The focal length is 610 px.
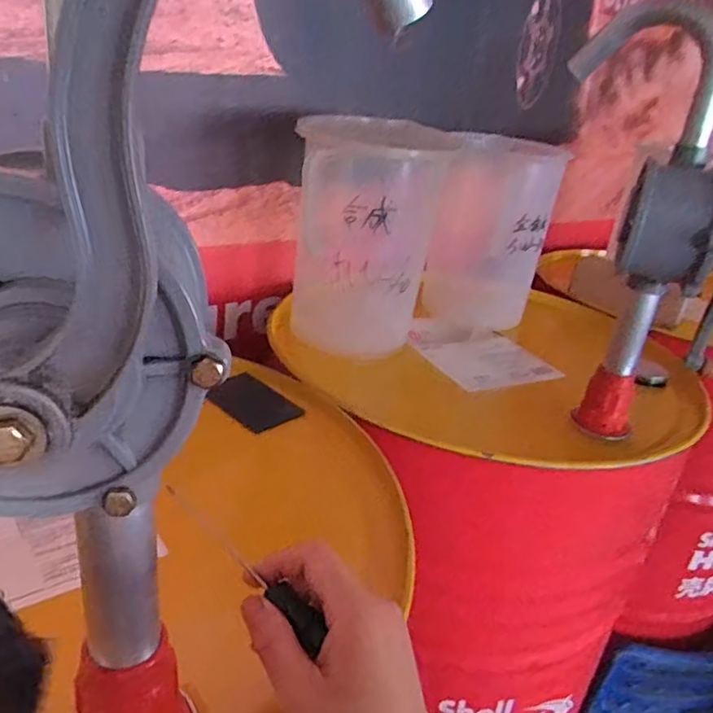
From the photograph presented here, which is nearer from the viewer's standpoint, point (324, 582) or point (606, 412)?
point (324, 582)

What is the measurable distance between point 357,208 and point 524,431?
349mm

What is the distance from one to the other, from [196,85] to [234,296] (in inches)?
11.39

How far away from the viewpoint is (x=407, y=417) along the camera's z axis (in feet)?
2.757

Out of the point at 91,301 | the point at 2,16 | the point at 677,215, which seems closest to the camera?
the point at 91,301

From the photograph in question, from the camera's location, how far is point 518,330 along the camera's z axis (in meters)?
1.013

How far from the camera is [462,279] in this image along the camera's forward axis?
977 mm

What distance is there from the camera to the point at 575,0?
3.874ft

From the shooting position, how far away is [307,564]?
0.325m

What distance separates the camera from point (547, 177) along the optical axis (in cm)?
85.2

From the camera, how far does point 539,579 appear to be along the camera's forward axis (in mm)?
758

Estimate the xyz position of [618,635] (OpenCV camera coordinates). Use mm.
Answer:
(521, 554, 1209)

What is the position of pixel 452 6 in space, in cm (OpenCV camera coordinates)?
(16.8, -61.3, 106.8)

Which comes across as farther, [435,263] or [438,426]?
[435,263]

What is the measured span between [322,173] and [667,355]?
574mm

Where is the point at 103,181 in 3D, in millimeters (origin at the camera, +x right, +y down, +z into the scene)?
(-57, -39, 137)

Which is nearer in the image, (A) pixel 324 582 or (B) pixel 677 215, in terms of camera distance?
(A) pixel 324 582

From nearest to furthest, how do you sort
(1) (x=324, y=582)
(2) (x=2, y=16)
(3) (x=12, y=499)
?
1. (3) (x=12, y=499)
2. (1) (x=324, y=582)
3. (2) (x=2, y=16)

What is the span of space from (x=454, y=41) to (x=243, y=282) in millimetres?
615

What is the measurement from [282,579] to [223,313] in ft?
2.060

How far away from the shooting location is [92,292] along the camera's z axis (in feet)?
0.482

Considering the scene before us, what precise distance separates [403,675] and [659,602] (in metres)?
1.108

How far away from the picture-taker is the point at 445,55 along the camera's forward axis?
1122 mm
